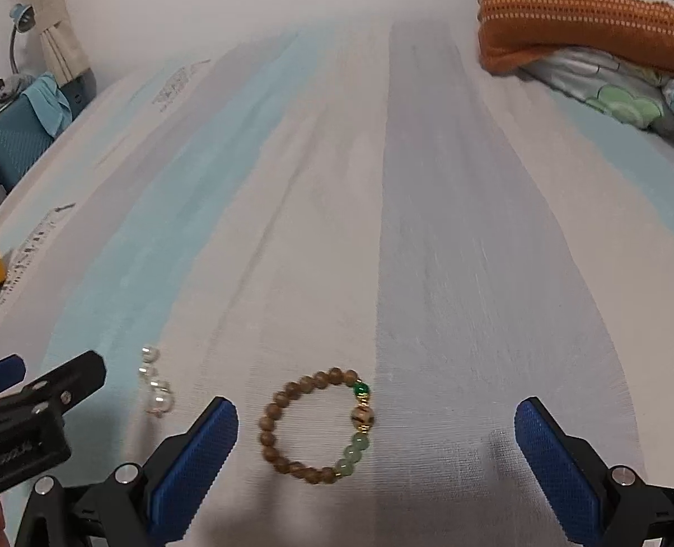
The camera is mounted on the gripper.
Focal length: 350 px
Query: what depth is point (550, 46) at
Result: about 421 millimetres
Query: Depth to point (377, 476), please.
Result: about 137 millimetres
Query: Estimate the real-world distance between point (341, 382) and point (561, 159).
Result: about 335 millimetres
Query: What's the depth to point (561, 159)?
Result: about 308 millimetres
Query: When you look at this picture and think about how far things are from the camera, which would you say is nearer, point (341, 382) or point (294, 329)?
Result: point (341, 382)
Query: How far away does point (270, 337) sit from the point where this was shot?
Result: about 198 millimetres
